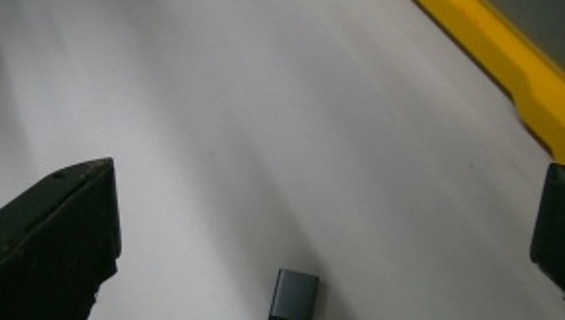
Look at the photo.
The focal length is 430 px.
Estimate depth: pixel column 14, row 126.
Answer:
Depth: 196 mm.
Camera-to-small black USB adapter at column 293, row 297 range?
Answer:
149 mm, roughly.
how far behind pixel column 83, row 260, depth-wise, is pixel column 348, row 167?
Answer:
It's 100 mm deeper.
